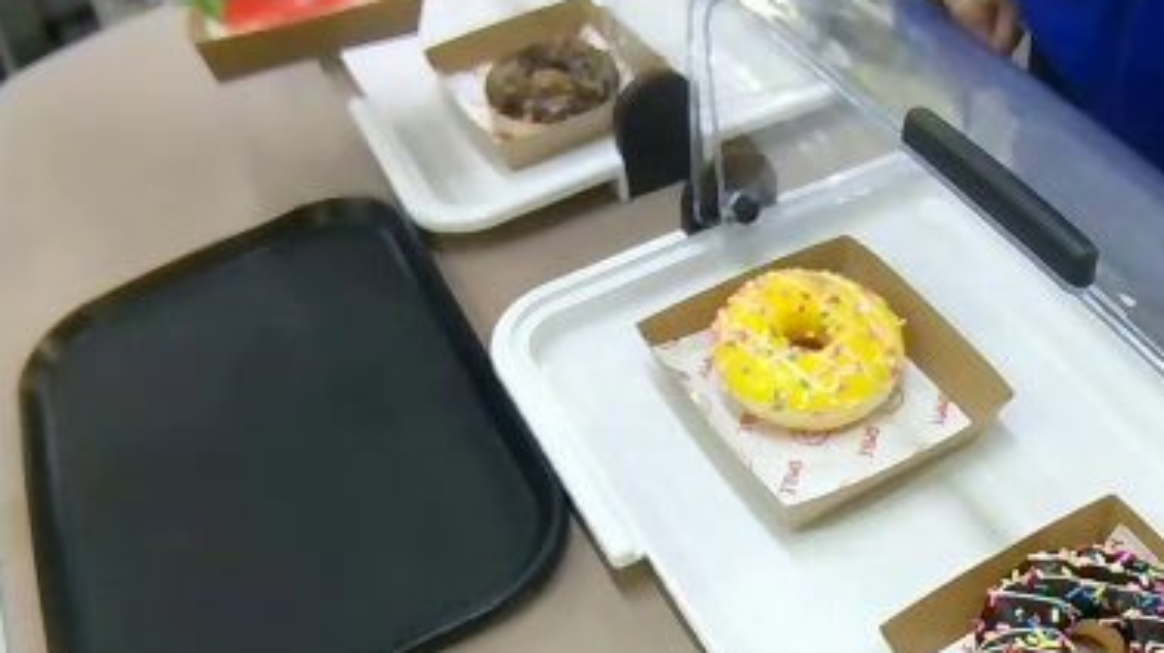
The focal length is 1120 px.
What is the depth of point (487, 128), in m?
0.70
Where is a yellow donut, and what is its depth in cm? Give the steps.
Pixel: (806, 341)
Edges: (713, 349), (902, 349)
Size in the image = 902 - 713 = 189 px
Actual size ~ 9.1 cm
Depth = focal length * actual size / size in the image = 1120 * 9.1 / 189 = 53.9 cm
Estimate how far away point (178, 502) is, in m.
0.54
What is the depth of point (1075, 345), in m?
0.57
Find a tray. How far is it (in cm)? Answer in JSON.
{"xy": [261, 521], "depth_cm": 52.9}
